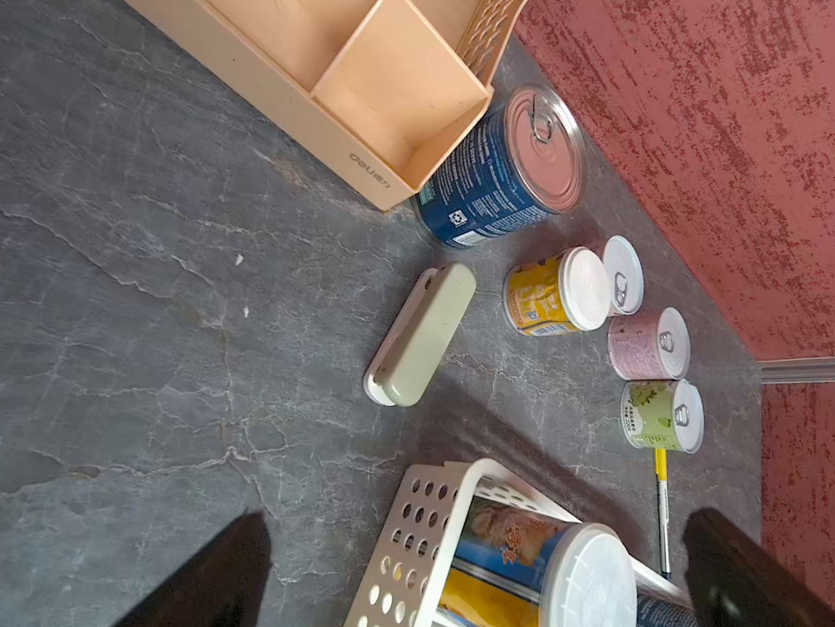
How far are the tips of the gripper jaws from the green can at pixel 659,414? (in centimetres) Just the number.
Answer: 43
